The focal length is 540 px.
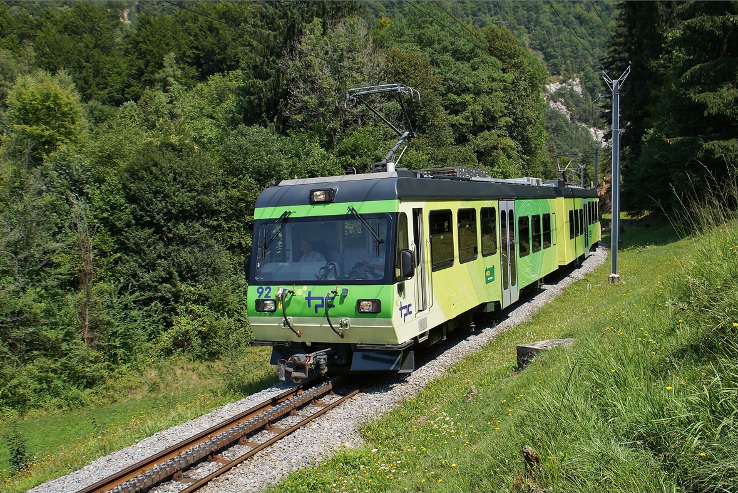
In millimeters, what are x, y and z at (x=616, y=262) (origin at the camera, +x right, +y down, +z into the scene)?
(7372, 466, 16218)

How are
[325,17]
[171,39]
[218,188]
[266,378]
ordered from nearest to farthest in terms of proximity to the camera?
[266,378] < [218,188] < [325,17] < [171,39]

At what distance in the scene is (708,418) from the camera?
4.02m

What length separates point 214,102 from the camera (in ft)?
144

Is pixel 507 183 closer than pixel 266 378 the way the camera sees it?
No

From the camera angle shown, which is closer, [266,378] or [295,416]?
[295,416]

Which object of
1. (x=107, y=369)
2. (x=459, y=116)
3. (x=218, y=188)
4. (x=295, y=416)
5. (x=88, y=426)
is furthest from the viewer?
(x=459, y=116)

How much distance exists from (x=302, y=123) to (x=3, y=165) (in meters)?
13.6

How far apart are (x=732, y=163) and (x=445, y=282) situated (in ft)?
56.3

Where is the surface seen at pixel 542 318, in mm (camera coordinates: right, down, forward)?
(3930, 1631, 12321)

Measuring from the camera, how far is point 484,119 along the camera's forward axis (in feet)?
143

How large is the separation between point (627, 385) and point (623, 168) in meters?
49.0

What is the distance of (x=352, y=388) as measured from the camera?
8359 millimetres

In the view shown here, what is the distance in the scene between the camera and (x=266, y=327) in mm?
8330

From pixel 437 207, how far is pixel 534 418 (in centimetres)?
443

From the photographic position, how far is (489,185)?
11276mm

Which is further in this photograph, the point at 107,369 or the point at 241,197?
the point at 241,197

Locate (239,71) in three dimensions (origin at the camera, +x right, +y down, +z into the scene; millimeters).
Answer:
(-11785, -15886, 49327)

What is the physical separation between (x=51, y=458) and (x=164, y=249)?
1141cm

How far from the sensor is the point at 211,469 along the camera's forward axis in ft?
18.9

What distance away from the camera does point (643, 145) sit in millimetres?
41084

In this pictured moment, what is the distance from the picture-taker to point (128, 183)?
20042mm

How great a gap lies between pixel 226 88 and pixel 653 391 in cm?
4462
